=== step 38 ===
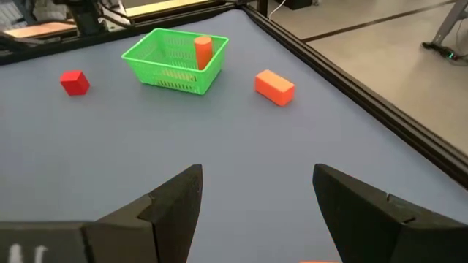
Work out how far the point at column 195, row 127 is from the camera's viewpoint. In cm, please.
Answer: 34.3
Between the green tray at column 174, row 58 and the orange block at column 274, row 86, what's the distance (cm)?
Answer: 22.3
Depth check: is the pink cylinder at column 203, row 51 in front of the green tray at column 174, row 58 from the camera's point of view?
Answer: yes
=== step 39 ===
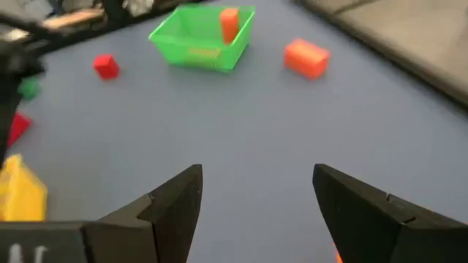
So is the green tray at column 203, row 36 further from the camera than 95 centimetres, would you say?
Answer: no
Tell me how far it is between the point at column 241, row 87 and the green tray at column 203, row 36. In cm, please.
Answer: 16.6
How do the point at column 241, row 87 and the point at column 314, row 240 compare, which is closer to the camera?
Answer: point at column 314, row 240
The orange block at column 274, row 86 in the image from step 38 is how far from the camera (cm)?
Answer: 35.9
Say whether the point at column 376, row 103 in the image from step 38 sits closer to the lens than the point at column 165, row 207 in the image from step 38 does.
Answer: no
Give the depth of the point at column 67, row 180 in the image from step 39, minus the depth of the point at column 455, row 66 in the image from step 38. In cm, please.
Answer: -159.0
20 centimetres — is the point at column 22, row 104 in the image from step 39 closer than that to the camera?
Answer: no
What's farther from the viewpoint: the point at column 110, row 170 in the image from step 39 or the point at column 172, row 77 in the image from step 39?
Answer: point at column 172, row 77 in the image from step 39
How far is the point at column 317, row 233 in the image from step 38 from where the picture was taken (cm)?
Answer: 23.9
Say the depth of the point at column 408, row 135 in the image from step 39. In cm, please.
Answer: 27.1
